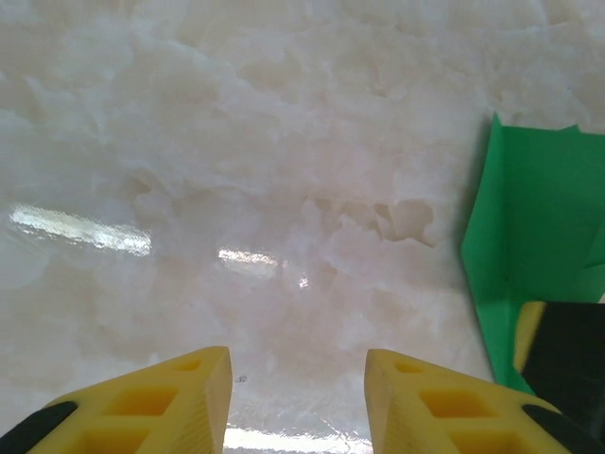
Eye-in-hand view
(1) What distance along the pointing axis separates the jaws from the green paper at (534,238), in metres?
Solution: 0.130 metres
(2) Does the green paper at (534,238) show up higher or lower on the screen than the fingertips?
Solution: higher
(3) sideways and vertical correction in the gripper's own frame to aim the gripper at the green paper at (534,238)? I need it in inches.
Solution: right 5.6 inches / down 1.2 inches
